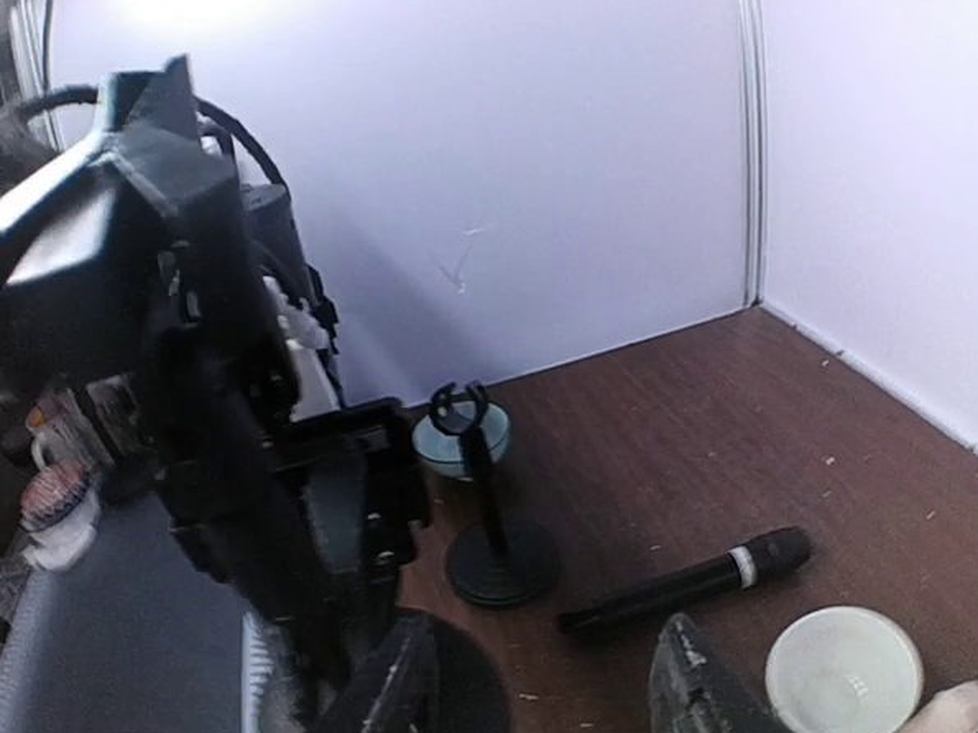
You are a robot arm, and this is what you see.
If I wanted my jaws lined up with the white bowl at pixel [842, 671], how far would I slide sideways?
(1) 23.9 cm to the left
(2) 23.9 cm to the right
(2) 23.9 cm to the right
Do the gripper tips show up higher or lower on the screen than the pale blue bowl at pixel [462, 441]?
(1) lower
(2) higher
(1) lower
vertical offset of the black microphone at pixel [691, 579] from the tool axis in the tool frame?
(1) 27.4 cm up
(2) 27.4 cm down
(2) 27.4 cm down
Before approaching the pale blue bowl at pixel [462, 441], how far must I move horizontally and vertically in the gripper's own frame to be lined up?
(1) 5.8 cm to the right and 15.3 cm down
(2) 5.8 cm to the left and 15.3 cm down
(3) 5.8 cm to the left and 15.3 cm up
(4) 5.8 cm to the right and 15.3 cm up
(2) 5.8 cm to the left and 15.3 cm down
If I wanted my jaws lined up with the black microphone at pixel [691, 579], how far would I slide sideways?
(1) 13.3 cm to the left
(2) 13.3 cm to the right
(2) 13.3 cm to the right
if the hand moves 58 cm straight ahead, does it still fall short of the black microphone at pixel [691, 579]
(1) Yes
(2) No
(2) No
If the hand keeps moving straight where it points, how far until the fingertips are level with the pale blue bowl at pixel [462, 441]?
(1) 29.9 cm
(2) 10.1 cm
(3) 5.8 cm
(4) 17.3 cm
(1) 29.9 cm
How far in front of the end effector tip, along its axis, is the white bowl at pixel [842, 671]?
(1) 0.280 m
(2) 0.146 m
(2) 0.146 m
